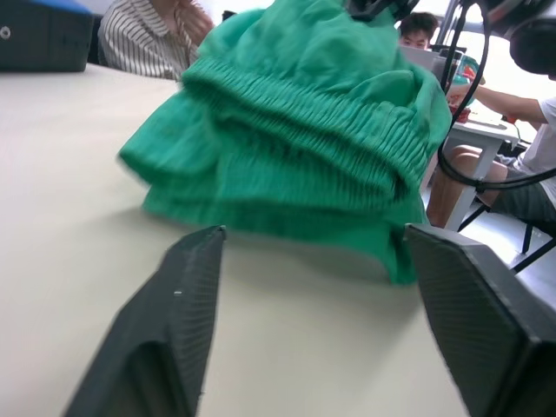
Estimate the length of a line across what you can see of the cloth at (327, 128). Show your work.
Actual size: about 15.2 cm
Opposite edges: (184, 87), (429, 158)
Apparent size = sqrt((429 - 184)^2 + (158 - 87)^2) = 255 px
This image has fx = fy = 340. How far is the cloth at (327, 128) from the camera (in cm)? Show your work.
Depth = focal length * actual size / apparent size = 340 * 15.2 / 255 = 20.3 cm
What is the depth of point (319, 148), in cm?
18.0
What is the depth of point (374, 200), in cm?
18.0
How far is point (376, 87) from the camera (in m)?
0.187
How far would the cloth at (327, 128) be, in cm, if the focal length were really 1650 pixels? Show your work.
Depth = focal length * actual size / apparent size = 1650 * 15.2 / 255 = 98.4 cm
